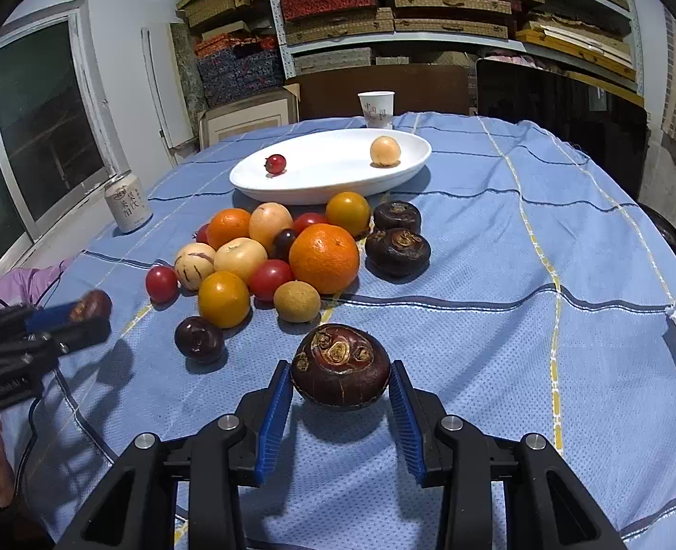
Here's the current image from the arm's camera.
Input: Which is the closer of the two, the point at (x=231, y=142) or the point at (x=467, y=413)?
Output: point at (x=467, y=413)
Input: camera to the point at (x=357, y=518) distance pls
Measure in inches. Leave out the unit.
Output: 3.4
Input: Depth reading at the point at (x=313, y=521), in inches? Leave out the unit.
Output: 3.4
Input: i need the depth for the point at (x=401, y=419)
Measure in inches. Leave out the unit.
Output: 3.5
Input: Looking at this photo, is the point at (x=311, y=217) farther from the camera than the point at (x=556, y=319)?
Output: Yes.
